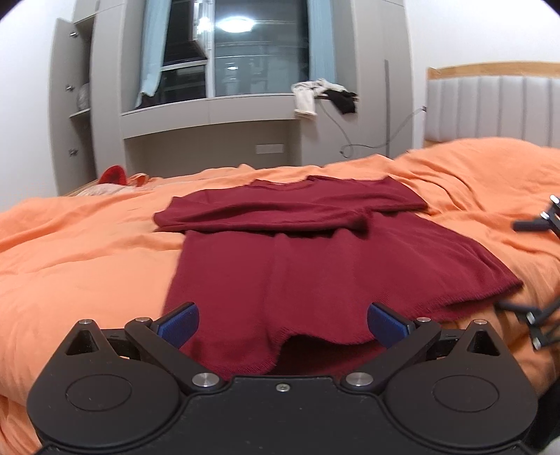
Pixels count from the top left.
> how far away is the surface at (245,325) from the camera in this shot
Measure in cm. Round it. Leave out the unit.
15
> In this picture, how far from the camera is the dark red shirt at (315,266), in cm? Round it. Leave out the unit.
24
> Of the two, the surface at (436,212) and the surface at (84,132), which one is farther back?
surface at (84,132)
